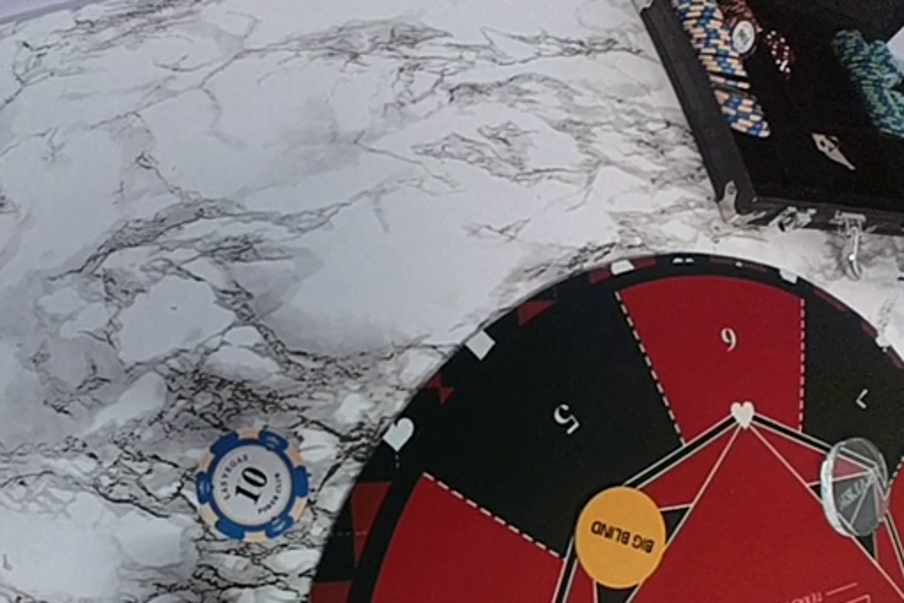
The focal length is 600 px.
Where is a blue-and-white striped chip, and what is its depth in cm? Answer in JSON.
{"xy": [252, 481], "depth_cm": 20.0}
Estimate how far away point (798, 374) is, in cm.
31.2
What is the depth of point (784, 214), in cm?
31.4
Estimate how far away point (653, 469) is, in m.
0.282
